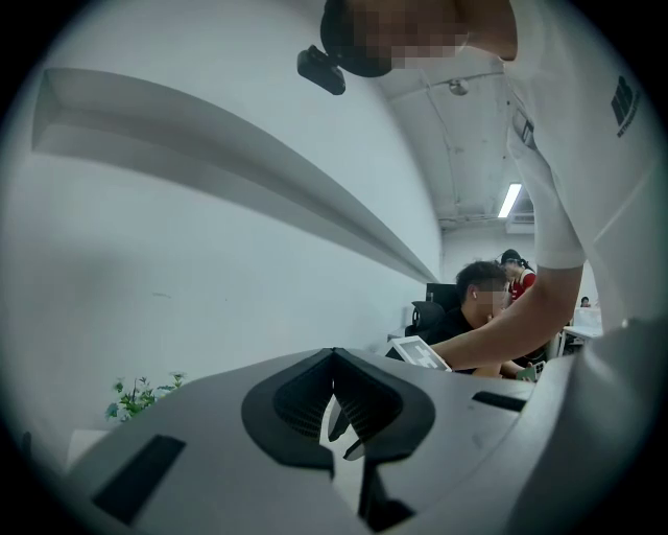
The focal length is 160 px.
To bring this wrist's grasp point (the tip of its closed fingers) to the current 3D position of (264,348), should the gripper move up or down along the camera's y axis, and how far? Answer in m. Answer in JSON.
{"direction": "down", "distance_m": 0.226}

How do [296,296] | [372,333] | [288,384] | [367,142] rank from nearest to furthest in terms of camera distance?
[288,384] < [296,296] < [367,142] < [372,333]

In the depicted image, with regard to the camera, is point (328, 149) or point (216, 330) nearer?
point (216, 330)

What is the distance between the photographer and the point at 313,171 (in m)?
0.466

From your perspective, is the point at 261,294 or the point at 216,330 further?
the point at 261,294

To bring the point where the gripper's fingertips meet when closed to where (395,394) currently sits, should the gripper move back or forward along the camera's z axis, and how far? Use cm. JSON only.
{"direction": "back", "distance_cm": 5.7}

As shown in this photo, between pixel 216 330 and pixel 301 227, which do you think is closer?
pixel 216 330

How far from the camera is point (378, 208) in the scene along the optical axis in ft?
2.513

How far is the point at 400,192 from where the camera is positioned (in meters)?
1.104

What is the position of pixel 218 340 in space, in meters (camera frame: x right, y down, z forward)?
(-0.339, 0.212, 0.372)

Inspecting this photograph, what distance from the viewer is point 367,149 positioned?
72.6cm

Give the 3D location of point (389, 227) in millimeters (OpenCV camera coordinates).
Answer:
(315, -232, 875)

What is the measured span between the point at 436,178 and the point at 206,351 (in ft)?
12.452

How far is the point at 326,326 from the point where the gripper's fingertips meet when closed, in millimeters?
641

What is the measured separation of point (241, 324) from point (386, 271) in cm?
109.5

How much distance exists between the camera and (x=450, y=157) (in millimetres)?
2062

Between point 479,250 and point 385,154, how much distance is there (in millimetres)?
4663

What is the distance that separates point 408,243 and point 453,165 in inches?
100.01

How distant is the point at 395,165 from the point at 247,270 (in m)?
1.262

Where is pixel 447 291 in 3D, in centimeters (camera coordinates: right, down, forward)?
(104.9, 22.5, 129.5)

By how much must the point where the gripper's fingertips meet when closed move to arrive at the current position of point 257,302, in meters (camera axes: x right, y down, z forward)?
(-0.259, 0.060, 0.359)

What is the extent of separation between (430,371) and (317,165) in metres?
0.540

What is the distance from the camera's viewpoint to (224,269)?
396 mm

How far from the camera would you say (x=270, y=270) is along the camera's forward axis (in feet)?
1.662

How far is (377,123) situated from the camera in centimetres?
88.2

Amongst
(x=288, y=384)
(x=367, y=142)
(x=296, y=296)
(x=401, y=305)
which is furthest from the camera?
(x=401, y=305)

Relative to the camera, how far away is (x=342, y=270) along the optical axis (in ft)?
2.630
